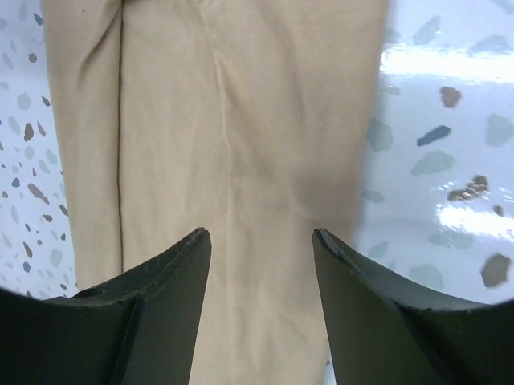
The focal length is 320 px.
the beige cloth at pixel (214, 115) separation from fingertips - 0.09 meters
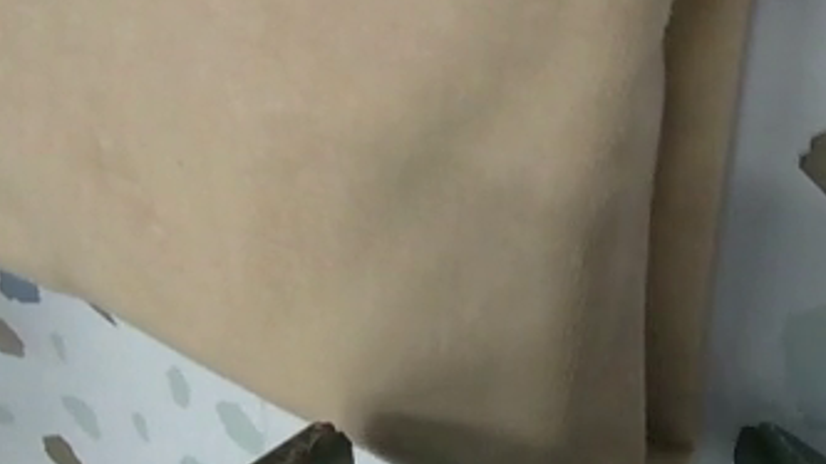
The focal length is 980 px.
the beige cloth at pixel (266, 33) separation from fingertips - 0.08 meters
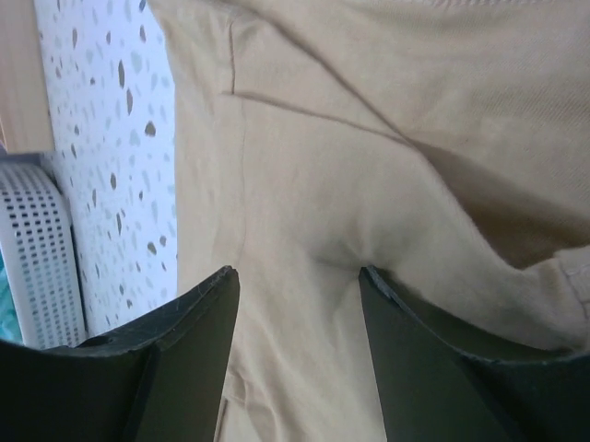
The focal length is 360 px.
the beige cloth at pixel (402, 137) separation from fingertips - 0.07 meters
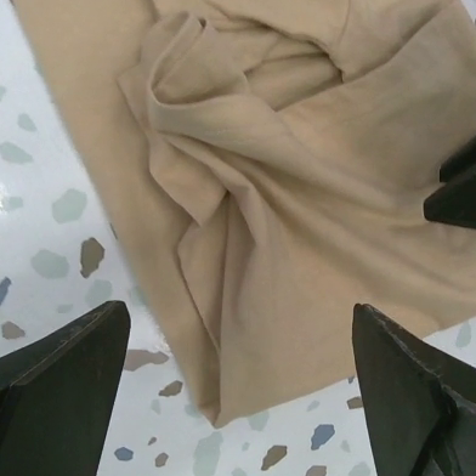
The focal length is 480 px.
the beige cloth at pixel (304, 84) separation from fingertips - 0.17 meters
